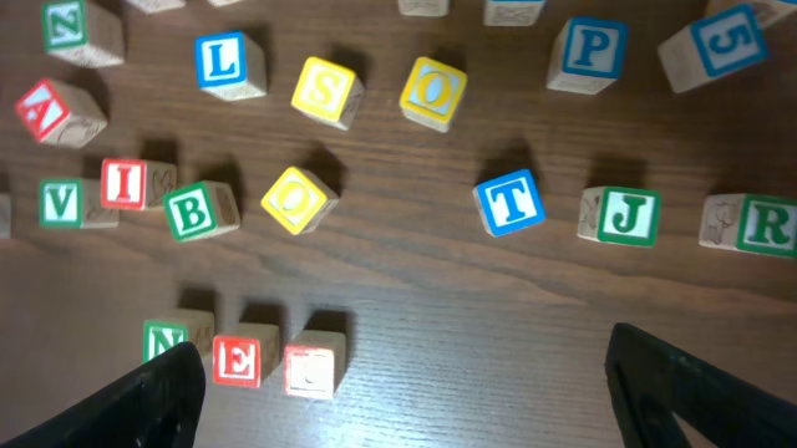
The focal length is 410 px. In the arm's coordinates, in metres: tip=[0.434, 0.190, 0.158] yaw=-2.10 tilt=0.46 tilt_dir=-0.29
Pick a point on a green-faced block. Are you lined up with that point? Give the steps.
Green-faced block: at (618, 217)
Going straight down, the gripper lands at: (426, 282)
Offset right in the image ≈ 0.102 m
Offset up in the image ≈ 0.041 m
Image right, in the arm's axes = (cos(yaw), sin(yaw)) = (cos(-2.10), sin(-2.10)) = (-0.505, -0.863)
Image up, in the arm's axes = (-sin(yaw), cos(yaw)) = (0.863, -0.505)
Move = offset right × image right + offset up × image up = 0.102 × (-0.505, -0.863) + 0.041 × (0.863, -0.505) = (-0.016, -0.109) m
Goal = tip + move = (0.434, 0.190) + (-0.016, -0.109) = (0.418, 0.081) m
Distance to move = √((-0.016)² + (-0.109)²) = 0.110 m
Lined up (within 0.02 m)? 0.110 ≥ 0.02, so no
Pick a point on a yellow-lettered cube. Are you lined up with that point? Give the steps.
Yellow-lettered cube: at (438, 81)
Going straight down, the gripper lands at: (426, 282)
Offset right in the image ≈ 0.008 m
Offset up in the image ≈ 0.115 m
Image right, in the arm's axes = (cos(yaw), sin(yaw)) = (cos(-2.10), sin(-2.10)) = (-0.505, -0.863)
Image up, in the arm's axes = (-sin(yaw), cos(yaw)) = (0.863, -0.505)
Move = offset right × image right + offset up × image up = 0.008 × (-0.505, -0.863) + 0.115 × (0.863, -0.505) = (0.095, -0.065) m
Goal = tip + move = (0.434, 0.190) + (0.095, -0.065) = (0.529, 0.125) m
Distance to move = √(0.095² + (-0.065)²) = 0.115 m
Lined up (within 0.02 m)? 0.115 ≥ 0.02, so no
